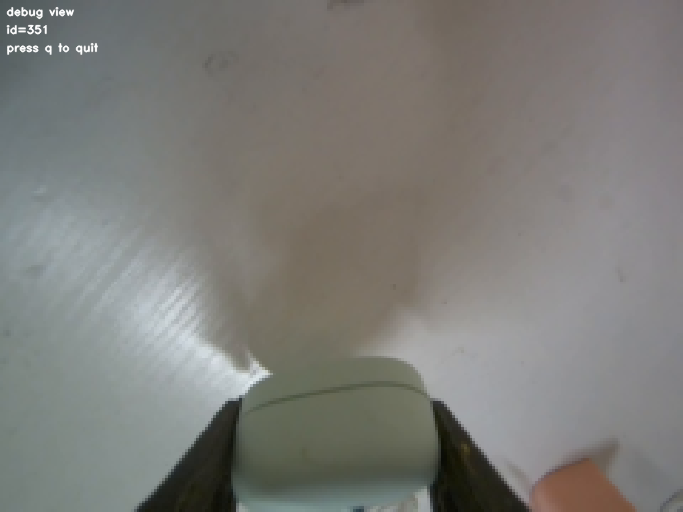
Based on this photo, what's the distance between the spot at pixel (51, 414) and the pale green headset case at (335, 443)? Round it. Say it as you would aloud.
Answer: Nine centimetres.
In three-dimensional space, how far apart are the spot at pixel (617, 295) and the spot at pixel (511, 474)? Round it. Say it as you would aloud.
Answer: Twelve centimetres.
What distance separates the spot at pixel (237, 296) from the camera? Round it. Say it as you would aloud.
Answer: Nine centimetres.
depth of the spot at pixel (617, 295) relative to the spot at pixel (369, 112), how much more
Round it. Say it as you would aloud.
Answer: Six centimetres.
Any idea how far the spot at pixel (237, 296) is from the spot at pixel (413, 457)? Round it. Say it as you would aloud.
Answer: Seven centimetres.
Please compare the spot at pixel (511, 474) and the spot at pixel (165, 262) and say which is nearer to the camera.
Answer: The spot at pixel (165, 262).
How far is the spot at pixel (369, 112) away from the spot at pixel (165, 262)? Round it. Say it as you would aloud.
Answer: Seven centimetres.
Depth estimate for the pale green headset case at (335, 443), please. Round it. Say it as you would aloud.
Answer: Seven centimetres.
